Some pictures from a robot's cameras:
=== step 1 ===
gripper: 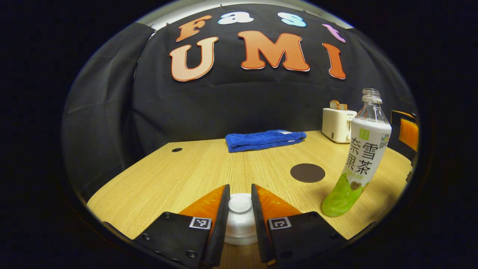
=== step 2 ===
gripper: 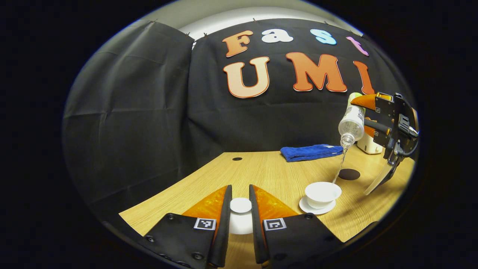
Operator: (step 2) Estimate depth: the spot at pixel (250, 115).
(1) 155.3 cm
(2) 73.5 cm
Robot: (2)
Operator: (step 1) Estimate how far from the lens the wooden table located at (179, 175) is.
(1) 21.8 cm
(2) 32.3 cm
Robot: (2)
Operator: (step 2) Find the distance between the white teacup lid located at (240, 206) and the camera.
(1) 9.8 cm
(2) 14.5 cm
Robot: (1)
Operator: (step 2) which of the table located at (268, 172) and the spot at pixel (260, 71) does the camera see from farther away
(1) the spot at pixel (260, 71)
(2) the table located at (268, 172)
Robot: (1)
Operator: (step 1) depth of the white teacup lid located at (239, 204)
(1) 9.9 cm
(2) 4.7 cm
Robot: (1)
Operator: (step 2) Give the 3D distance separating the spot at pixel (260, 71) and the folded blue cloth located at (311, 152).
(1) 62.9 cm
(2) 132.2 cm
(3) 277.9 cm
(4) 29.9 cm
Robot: (1)
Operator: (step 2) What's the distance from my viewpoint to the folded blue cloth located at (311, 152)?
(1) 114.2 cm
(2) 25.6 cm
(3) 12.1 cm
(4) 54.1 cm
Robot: (4)
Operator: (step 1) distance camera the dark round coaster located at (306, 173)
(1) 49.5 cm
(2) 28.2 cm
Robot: (2)
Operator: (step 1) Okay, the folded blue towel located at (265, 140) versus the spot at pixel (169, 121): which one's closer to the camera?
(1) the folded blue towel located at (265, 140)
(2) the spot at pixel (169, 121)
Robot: (1)
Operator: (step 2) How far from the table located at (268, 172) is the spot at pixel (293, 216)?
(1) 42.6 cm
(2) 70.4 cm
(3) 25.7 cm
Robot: (1)
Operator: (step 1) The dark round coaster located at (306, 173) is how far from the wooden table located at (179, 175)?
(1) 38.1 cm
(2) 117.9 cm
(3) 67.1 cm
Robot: (1)
